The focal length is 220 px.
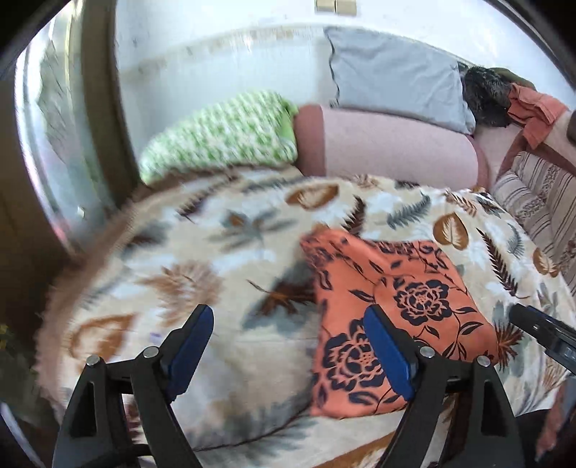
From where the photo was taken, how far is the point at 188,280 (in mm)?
321

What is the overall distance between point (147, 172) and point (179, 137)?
0.15 metres

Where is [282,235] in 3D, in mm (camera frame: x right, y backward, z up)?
(-9, -418, 23)

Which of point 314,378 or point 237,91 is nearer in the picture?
point 314,378

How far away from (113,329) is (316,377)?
0.967 ft

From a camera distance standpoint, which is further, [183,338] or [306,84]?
[306,84]

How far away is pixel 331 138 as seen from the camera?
0.62m

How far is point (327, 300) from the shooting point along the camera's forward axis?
21.8cm

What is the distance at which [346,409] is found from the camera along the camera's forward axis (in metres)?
0.14

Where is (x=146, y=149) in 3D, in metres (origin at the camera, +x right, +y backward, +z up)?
(-0.477, -0.583, 0.332)

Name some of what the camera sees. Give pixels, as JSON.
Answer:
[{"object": "folded orange garment", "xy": [392, 316]}]

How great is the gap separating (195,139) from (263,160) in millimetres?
220

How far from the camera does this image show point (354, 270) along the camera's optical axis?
0.843ft

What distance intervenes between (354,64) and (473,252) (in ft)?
2.37

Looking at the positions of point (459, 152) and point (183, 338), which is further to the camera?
point (459, 152)

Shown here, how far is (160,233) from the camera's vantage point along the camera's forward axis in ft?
1.42

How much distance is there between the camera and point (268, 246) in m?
0.39

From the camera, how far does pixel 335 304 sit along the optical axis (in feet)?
0.69
